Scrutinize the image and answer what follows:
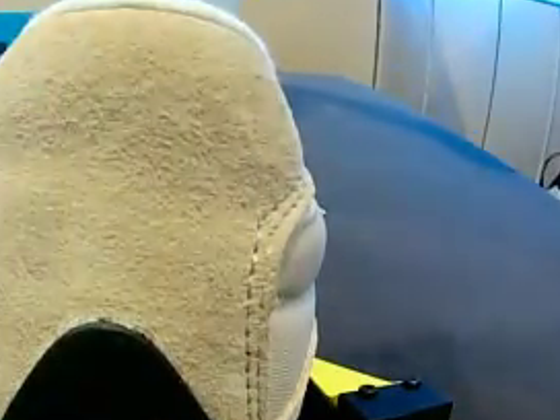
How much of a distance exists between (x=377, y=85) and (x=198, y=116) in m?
2.31

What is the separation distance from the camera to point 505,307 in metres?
0.22

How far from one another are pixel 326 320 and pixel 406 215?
0.15 meters

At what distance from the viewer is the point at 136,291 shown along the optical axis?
70 millimetres

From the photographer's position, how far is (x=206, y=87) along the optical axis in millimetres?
72

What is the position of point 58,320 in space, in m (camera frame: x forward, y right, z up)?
(0.066, -0.037, -0.020)

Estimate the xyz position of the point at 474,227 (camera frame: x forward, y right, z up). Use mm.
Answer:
(316, 154, -14)

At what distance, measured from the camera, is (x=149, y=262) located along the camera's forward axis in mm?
71

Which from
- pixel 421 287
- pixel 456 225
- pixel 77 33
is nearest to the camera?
pixel 77 33

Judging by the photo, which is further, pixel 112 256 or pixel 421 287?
pixel 421 287

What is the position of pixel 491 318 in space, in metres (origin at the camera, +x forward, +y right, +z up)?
(0.212, 0.118, -0.056)

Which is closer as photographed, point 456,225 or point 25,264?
point 25,264

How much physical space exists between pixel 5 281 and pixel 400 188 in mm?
346

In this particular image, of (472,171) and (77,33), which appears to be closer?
(77,33)

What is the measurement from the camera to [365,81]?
7.252ft

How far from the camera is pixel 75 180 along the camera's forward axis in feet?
0.22

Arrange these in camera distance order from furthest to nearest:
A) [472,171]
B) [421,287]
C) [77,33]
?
[472,171] → [421,287] → [77,33]

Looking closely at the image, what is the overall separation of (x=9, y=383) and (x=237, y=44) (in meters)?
0.08

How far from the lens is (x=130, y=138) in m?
0.07

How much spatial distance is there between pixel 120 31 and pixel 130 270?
4.1 centimetres

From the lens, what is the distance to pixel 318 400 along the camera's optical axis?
10.2 cm

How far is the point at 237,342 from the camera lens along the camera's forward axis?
75mm

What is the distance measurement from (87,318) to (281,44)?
2.26 meters
